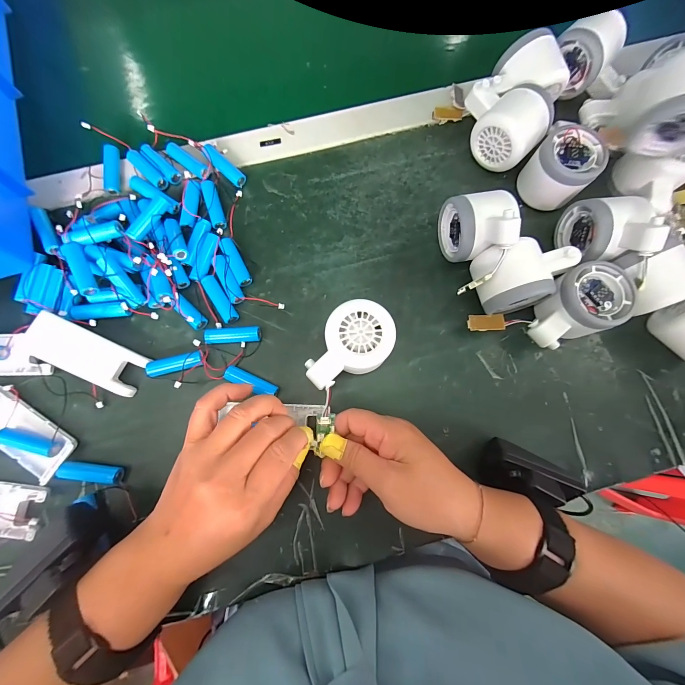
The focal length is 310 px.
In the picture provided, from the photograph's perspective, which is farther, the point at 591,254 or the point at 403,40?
the point at 403,40

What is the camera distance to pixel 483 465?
275 mm

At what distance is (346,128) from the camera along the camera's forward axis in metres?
0.343

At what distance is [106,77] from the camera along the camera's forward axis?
421mm

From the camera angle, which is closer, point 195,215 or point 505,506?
point 505,506

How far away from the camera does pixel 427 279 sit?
12.48 inches

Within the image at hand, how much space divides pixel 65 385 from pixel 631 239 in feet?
1.694

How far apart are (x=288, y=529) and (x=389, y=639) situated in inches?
4.23

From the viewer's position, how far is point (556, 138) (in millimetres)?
289

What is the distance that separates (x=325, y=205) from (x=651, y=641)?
422 millimetres

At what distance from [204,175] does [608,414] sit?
0.461 meters

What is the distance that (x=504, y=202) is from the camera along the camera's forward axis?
27.2 cm

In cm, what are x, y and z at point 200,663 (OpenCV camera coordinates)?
(-9.5, 21.5, 20.6)

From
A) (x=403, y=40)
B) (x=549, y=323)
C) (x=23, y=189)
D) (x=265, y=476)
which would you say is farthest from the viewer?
(x=403, y=40)

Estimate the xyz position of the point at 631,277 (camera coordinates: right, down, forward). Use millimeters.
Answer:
(256, -57, 272)

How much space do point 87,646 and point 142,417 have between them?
0.519ft

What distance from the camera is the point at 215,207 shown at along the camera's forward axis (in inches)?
12.35

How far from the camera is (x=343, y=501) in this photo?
0.250m

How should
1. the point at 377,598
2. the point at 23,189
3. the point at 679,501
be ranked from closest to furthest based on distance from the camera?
the point at 377,598
the point at 23,189
the point at 679,501

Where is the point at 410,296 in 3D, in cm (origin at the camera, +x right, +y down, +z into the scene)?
(6.9, -4.7, 31.3)

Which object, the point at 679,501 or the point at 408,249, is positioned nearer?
the point at 408,249

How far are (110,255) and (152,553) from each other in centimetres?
24.6

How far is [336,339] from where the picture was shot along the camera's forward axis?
0.830 ft
